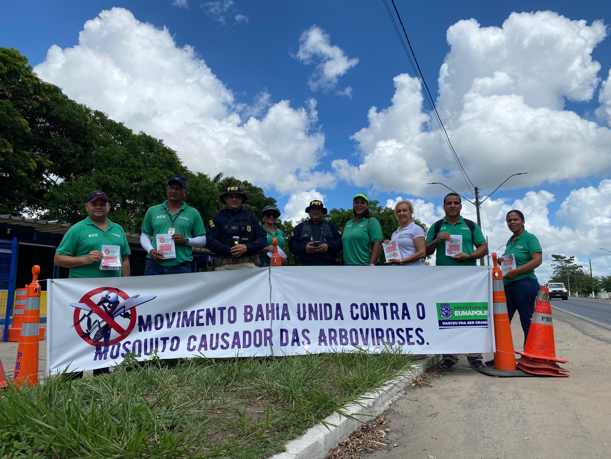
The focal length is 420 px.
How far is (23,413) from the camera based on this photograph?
7.56 ft

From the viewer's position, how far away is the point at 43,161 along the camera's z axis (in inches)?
754

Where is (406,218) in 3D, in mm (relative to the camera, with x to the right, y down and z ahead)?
(1305, -137, 5359)

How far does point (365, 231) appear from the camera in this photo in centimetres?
544

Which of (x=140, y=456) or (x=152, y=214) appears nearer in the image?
(x=140, y=456)

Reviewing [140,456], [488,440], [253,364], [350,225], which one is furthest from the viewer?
[350,225]

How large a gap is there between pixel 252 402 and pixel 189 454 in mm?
978

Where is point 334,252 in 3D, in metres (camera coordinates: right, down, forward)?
(0.40, 0.31, 5.67)

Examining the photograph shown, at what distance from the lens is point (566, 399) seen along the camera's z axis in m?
3.54

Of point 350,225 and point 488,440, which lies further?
point 350,225

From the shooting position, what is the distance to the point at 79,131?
21.2m

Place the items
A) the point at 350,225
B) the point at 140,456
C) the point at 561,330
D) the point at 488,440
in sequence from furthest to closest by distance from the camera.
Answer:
the point at 561,330 → the point at 350,225 → the point at 488,440 → the point at 140,456

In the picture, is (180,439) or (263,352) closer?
(180,439)

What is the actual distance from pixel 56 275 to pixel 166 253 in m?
12.0

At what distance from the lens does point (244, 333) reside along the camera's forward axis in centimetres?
420

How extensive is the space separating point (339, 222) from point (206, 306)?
94.4ft

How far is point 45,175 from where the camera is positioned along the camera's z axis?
2094 cm

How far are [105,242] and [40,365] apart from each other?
2423 mm

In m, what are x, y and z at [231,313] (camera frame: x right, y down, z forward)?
(-0.76, 0.86, 4.26)

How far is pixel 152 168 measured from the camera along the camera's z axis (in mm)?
22984

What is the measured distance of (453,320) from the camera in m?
4.61

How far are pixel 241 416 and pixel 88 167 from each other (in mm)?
22338

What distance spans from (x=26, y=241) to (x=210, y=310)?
1082 cm
